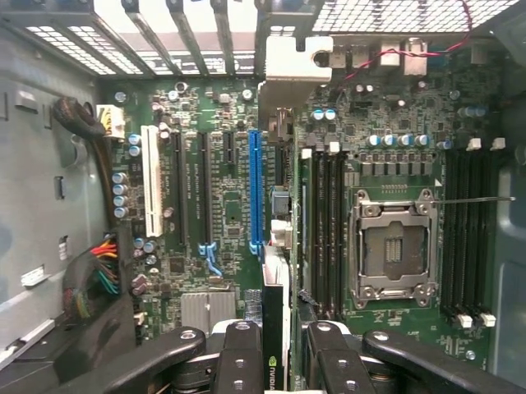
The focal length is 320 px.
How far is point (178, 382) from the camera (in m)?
0.092
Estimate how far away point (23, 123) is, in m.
0.170
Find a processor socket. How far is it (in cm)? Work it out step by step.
Location: (393, 245)
Edge pixels: (392, 202), (395, 299)
Size in pixels = √((395 - 392)² + (299 - 202)²) = 97 px
Physical size ≈ 8.3 cm
Distance = focal length · physical size / size in pixels = 320 · 8.3 / 97 = 27.4 cm
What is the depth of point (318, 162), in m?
0.258
